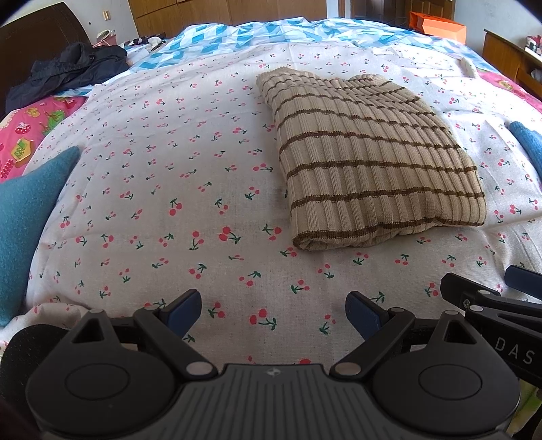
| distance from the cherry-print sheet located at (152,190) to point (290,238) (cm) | 15.7 |
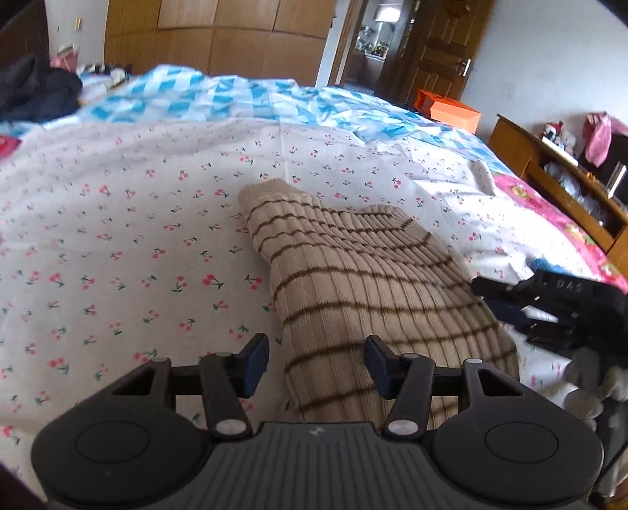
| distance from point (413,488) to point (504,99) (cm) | 249.5 |
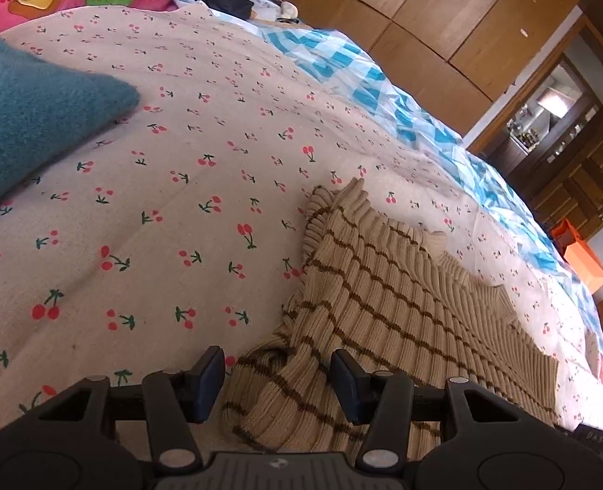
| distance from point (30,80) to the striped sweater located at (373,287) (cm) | 24.5 |
